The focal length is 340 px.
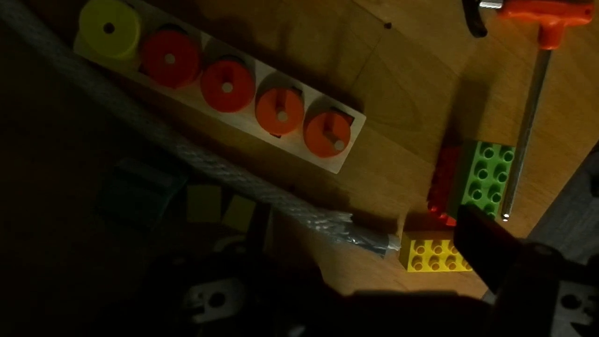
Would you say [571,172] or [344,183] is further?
[571,172]

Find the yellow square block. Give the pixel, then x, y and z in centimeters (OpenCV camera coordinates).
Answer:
(204, 204), at (-7.8, 2.7, 27.9)

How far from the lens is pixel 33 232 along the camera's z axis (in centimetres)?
27.9

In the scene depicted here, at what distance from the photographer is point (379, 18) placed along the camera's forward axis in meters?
0.269

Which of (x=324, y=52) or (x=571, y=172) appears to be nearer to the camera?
(x=324, y=52)

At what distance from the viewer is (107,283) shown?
29.7cm

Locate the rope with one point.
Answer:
[252, 185]

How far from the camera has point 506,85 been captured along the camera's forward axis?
0.968ft

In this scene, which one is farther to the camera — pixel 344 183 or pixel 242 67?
pixel 344 183

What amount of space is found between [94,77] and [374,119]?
0.214m

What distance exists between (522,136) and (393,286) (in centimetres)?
18.1

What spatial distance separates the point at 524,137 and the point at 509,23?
9.8 cm

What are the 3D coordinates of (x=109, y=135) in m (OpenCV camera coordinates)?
(-0.149, -0.028, 0.267)

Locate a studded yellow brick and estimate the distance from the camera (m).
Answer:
(432, 256), 0.308 m

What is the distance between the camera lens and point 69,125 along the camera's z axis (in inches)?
10.32

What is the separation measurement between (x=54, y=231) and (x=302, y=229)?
20.4cm

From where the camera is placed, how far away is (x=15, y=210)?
0.273 meters

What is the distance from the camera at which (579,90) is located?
11.94 inches

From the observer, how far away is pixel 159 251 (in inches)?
11.62

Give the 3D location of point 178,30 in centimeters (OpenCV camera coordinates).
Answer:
(-8.7, -9.9, 24.3)
